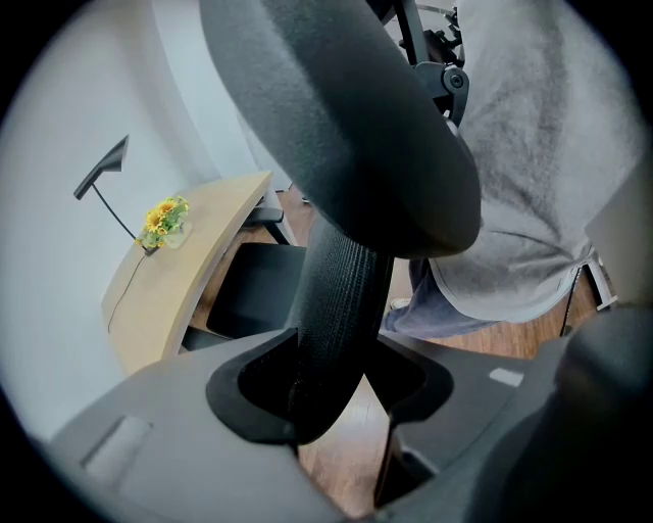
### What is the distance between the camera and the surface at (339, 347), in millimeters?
76 millimeters from the camera.

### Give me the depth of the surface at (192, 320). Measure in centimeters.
102.2 centimeters from the camera.

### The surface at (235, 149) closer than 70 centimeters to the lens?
Nope.

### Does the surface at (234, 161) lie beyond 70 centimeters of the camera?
Yep.

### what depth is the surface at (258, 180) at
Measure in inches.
Close to 23.8 inches.

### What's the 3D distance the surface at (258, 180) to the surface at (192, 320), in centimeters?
roughly 131.2 centimeters

